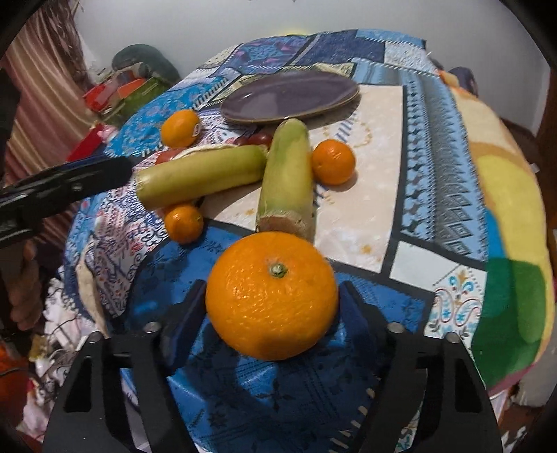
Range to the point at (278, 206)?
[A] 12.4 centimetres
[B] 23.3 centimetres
A
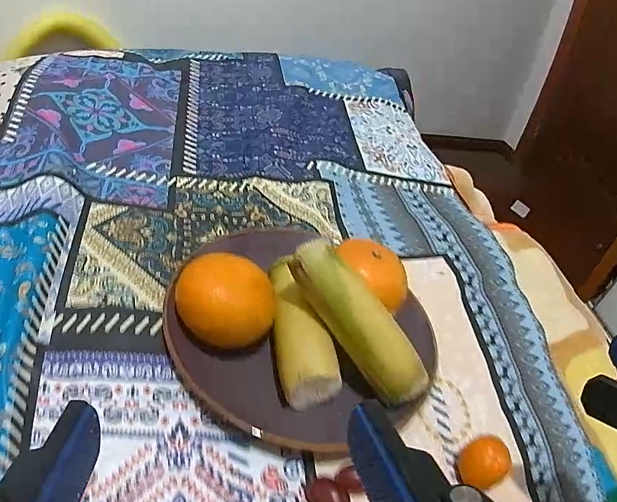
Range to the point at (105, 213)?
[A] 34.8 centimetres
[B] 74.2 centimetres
A
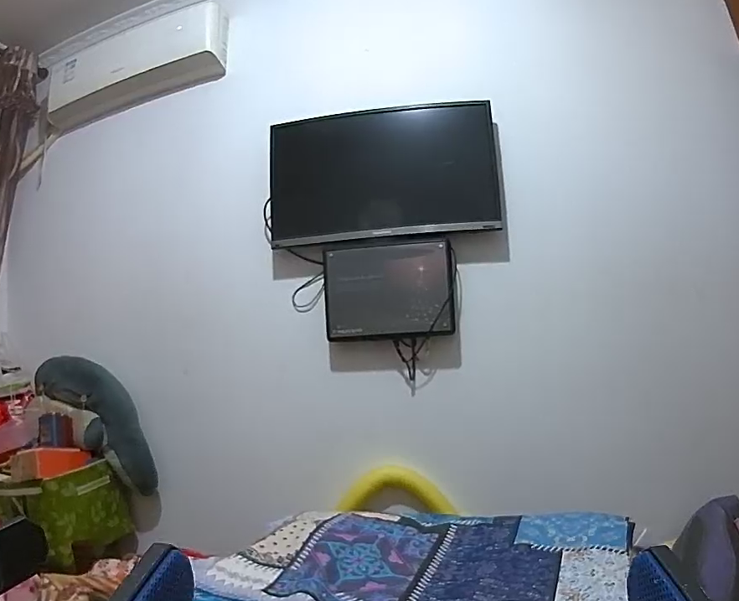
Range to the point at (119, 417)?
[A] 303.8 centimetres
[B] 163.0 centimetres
B
